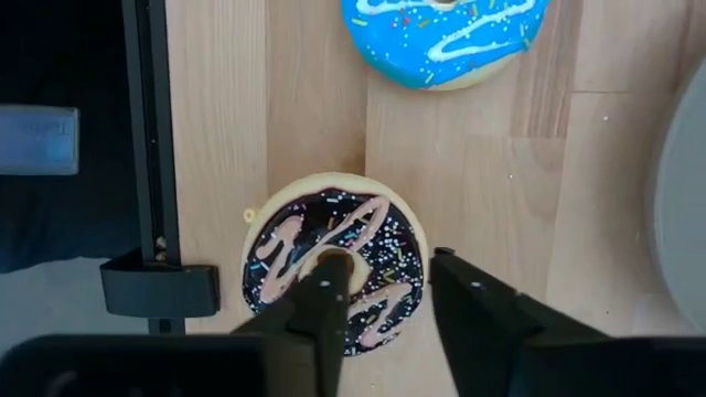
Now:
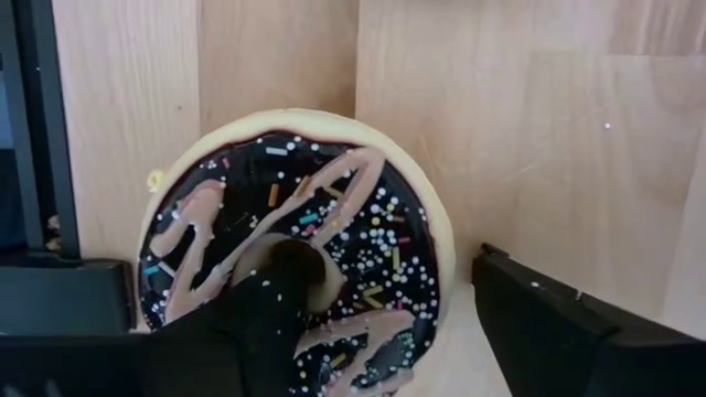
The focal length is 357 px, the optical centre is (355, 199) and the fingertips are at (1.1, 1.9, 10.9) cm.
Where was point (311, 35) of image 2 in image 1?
[339, 125]
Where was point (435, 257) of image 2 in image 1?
[419, 252]
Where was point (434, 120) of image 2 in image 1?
[412, 175]
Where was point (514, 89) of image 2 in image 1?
[458, 156]
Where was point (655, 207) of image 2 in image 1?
[539, 222]
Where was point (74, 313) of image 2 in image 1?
[179, 300]
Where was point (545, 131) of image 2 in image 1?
[477, 179]
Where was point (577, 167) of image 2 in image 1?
[495, 199]
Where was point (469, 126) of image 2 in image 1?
[433, 177]
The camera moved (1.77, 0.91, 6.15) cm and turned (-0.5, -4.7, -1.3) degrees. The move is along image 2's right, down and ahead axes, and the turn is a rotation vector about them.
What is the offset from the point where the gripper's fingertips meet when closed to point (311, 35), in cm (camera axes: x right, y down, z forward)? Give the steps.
In image 1: (339, 125)
Lens distortion: small
Corrected for the turn = (339, 125) rotated by (0.5, 4.7, 1.3) degrees = (370, 122)
Shift in y = 122 - 35 = 87 px
Pixels from centre = 122 - 199 = -77 px
Depth = (focal length * move down - pixels from centre * move ahead) / shift = (357 * 0.91 - (-77) * 6.15) / 87 = (324.87 - (-473.55)) / 87 = 798.42 / 87 = 9.2 cm
Right of the camera = (x - centre x) * depth / focal length = (311 - 355) * 9.2 / 357 = -1.1 cm
Down from the camera = (y - centre y) * depth / focal length = (35 - 199) * 9.2 / 357 = -4.2 cm
From the fingertips = (right, down, depth) - fingertips = (-1.1, -4.2, 9.2) - (1.1, 1.9, 10.9) = (-2.2, -6.1, -1.7) cm
If I closed now, would that point be between the fingertips? no
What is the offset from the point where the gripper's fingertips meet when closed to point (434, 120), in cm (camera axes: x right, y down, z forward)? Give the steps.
In image 1: (412, 175)
Lens distortion: small
Corrected for the turn = (412, 175) rotated by (0.5, 4.7, 1.3) degrees = (443, 173)
Shift in y = 173 - 120 = 53 px
Pixels from centre = 173 - 199 = -26 px
Depth = (focal length * move down - pixels from centre * move ahead) / shift = (357 * 0.91 - (-26) * 6.15) / 53 = (324.87 - (-159.9)) / 53 = 484.77 / 53 = 9.1 cm
Right of the camera = (x - centre x) * depth / focal length = (434 - 355) * 9.1 / 357 = 2.0 cm
Down from the camera = (y - centre y) * depth / focal length = (120 - 199) * 9.1 / 357 = -2.0 cm
From the fingertips = (right, down, depth) - fingertips = (2.0, -2.0, 9.1) - (1.1, 1.9, 10.9) = (0.9, -3.9, -1.8) cm
If I closed now, would that point be between the fingertips? no
